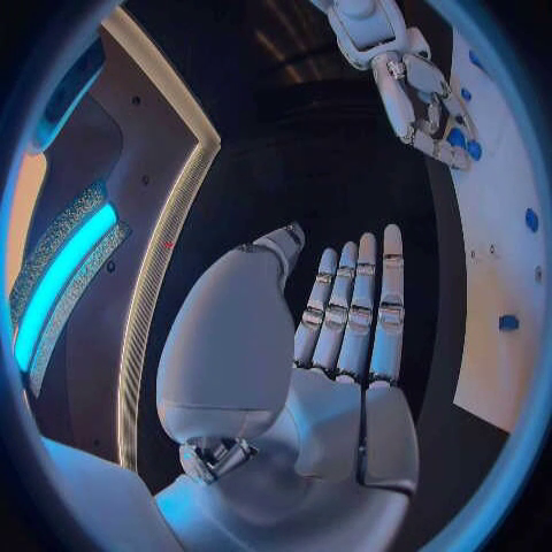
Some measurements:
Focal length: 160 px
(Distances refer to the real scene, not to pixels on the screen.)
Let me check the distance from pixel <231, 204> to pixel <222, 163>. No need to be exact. 513 mm
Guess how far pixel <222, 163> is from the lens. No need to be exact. 1236 mm
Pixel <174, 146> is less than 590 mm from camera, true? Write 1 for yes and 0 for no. 0
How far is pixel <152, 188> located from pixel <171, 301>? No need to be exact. 758 mm
